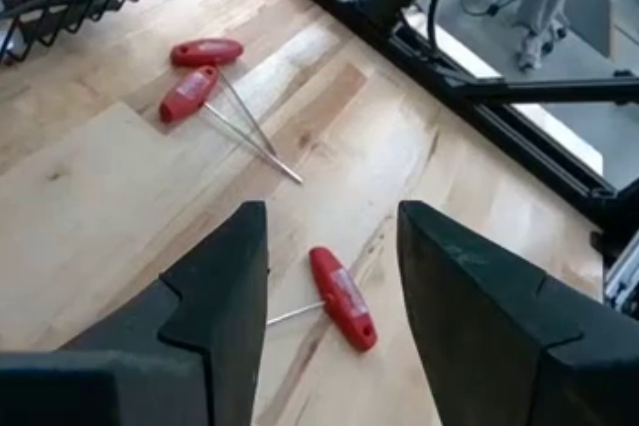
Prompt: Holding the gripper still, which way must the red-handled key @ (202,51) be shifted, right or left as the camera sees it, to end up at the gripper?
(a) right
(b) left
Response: a

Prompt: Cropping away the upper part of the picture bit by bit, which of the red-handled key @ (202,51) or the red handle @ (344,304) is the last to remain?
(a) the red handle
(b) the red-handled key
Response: a

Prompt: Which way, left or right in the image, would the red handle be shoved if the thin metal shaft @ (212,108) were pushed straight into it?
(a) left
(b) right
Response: b

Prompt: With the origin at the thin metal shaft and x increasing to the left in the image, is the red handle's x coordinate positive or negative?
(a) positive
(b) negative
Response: b

